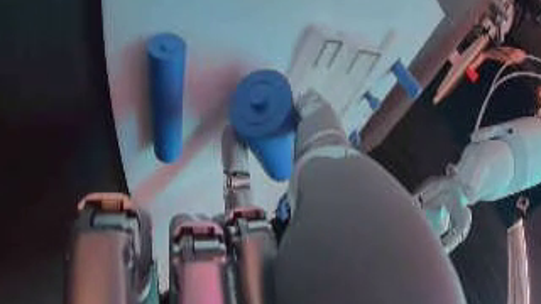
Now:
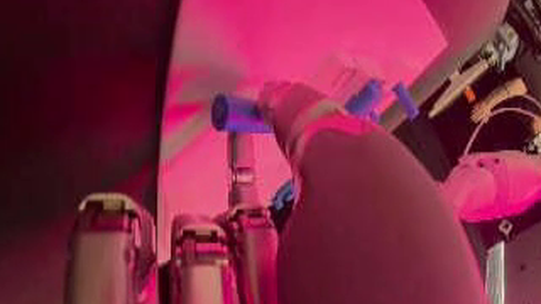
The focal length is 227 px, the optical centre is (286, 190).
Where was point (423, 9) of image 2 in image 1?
out of view
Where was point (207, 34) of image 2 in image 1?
[145, 16]
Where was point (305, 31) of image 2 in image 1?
out of view
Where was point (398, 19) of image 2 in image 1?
out of view
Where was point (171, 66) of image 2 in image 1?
[110, 62]
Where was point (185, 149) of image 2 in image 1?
[154, 162]
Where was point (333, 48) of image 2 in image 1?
[314, 19]
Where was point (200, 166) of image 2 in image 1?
[178, 180]
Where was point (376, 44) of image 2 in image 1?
[365, 14]
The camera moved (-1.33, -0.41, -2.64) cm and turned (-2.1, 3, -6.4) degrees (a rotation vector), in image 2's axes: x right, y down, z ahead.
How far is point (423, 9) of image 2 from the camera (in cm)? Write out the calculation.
Same point in image 1: out of view, so can't triangulate
Depth by eye: about 16.1 cm
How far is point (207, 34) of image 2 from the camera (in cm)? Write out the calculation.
Same point in image 1: (145, 16)
Lens distortion: too large to triangulate
Depth by eye: about 8.3 cm
